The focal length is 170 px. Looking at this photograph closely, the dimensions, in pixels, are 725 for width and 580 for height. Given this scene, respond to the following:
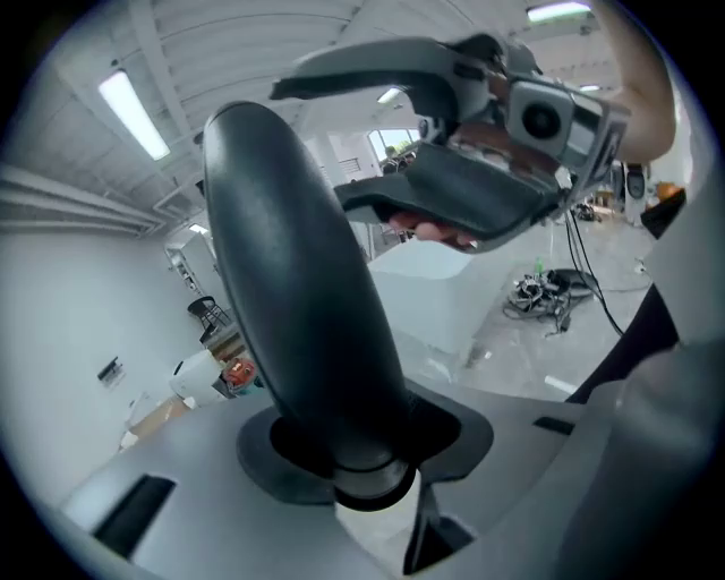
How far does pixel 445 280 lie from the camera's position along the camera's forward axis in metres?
0.756

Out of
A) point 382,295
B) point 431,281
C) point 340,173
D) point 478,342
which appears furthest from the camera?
point 340,173

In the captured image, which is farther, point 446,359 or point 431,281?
point 446,359

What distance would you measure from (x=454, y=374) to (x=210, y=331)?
3952 mm

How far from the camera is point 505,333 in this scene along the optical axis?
0.933 metres

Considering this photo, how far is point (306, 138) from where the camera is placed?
243.4cm

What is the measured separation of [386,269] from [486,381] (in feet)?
2.966

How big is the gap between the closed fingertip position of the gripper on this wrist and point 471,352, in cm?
111.8

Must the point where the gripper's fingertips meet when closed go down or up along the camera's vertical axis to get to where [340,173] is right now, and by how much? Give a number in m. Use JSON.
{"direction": "up", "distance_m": 2.294}

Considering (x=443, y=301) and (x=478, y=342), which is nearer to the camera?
(x=443, y=301)

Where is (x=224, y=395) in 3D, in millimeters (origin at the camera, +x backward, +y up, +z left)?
(-1072, -848, 1123)

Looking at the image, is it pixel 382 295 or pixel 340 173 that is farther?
pixel 340 173

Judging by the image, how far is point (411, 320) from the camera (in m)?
1.177

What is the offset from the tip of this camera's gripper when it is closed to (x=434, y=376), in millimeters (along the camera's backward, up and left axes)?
(-821, -449, -434)

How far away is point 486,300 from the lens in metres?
1.064

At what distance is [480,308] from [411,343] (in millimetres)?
549

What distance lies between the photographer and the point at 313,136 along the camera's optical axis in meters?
2.436

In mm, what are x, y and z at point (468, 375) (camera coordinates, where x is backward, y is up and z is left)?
(-838, -472, -616)

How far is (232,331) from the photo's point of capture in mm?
2424

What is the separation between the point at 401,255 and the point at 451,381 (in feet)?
2.948

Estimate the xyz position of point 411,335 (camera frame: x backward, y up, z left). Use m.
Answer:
(-1.292, -0.333, -0.397)

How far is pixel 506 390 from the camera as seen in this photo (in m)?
0.661

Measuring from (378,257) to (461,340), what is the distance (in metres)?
0.874

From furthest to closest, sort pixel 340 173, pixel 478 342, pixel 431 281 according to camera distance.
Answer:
pixel 340 173 > pixel 478 342 > pixel 431 281

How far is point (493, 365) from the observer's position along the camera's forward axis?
0.811 meters

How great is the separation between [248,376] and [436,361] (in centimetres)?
129.7
